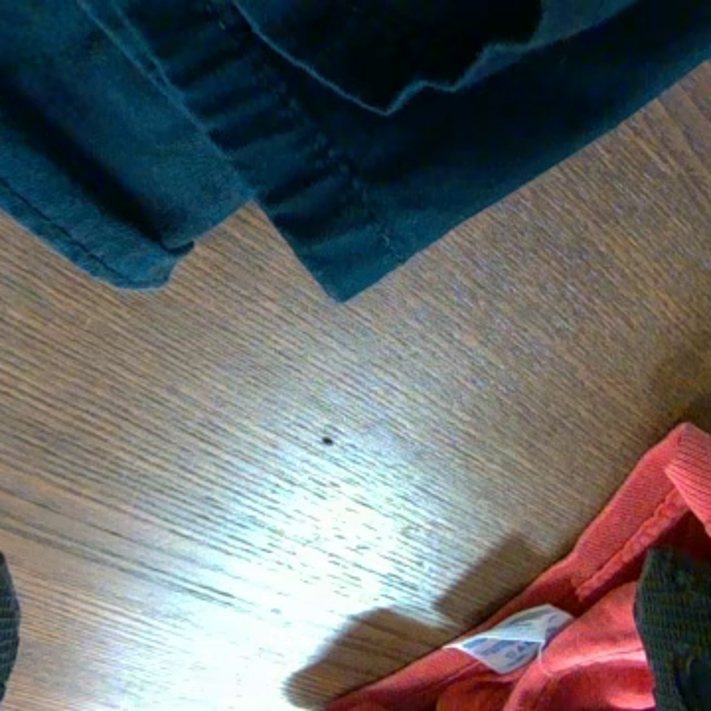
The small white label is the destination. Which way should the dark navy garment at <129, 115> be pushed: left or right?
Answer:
right
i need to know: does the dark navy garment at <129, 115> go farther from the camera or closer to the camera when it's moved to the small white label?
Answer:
farther
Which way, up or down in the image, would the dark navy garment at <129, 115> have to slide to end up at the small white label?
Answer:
down
